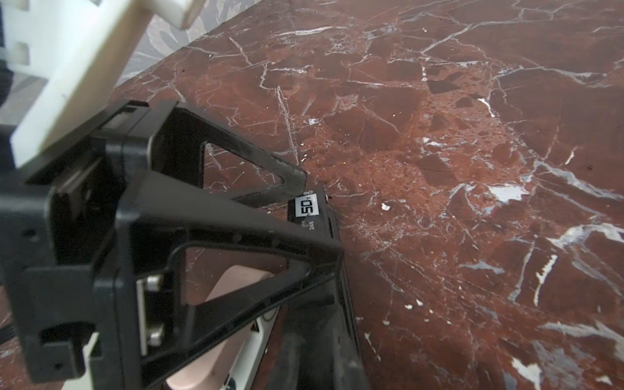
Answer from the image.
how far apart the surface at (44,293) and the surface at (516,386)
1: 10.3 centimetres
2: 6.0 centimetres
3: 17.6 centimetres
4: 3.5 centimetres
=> 3
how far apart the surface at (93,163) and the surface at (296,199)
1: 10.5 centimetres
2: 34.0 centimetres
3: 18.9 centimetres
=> 1
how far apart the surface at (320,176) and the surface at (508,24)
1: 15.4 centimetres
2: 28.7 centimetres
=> 2
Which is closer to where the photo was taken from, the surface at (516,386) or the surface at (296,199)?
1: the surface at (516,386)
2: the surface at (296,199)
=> 1
